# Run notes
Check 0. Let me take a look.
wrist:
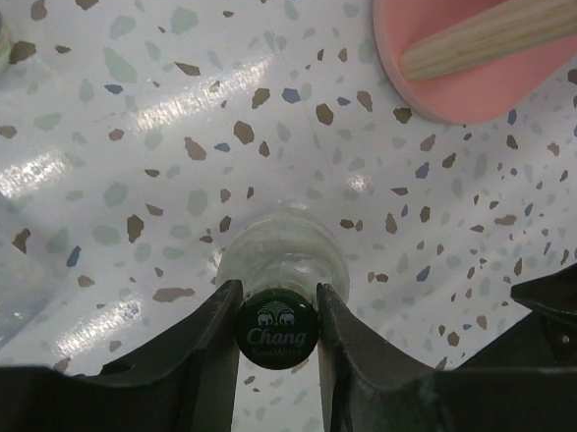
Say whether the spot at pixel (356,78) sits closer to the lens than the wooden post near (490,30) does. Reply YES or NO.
NO
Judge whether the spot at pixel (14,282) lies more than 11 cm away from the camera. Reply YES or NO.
YES
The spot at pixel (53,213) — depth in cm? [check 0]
roughly 27.2 cm
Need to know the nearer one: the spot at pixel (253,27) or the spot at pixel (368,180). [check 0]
the spot at pixel (253,27)
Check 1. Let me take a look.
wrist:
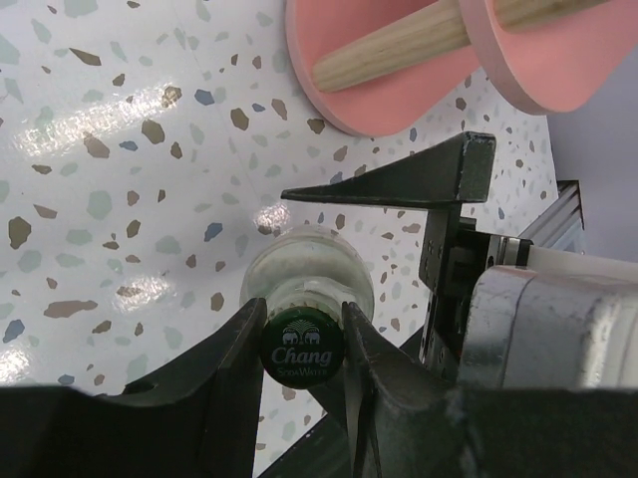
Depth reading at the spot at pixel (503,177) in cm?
roughly 55.8 cm
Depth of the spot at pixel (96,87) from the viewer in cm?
roughly 26.5 cm
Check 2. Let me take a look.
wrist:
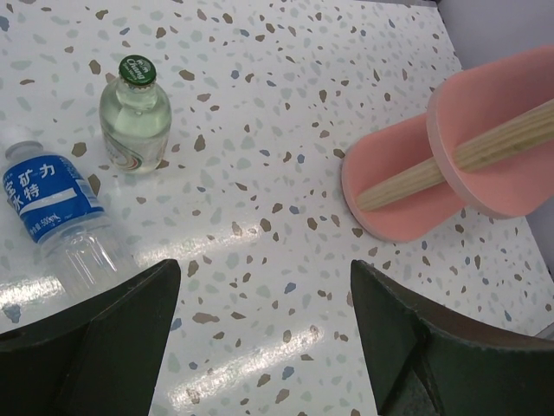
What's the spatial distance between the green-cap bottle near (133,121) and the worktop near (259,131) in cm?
roughly 21.9 cm
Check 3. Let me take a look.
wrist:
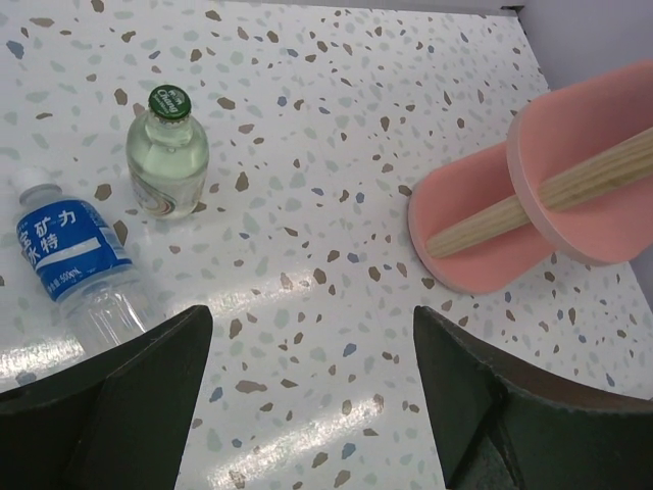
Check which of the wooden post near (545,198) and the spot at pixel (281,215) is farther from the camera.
the spot at pixel (281,215)
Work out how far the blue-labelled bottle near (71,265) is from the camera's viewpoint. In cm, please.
roughly 31.1 cm
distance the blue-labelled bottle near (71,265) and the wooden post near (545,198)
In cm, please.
roughly 39.3 cm
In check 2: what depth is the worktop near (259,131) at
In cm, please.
roughly 48.7 cm
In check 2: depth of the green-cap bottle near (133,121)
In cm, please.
roughly 29.5 cm
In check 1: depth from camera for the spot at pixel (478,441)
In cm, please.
roughly 3.1 cm
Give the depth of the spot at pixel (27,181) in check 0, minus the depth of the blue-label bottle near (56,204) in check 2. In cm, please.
-4.3 cm
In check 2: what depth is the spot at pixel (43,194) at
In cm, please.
roughly 30.5 cm
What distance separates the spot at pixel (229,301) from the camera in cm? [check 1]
roughly 33.8 cm
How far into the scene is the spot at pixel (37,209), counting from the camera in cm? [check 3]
roughly 31.6 cm
